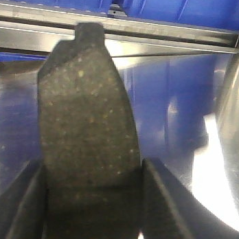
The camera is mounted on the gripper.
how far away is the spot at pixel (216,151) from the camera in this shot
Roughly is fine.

50 cm

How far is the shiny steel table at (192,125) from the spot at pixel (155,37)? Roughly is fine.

28 cm

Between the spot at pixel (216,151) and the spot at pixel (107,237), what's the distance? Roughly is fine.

40 cm

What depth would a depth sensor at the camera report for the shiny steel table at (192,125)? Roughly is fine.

54 cm

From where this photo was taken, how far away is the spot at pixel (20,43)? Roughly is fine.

62 cm

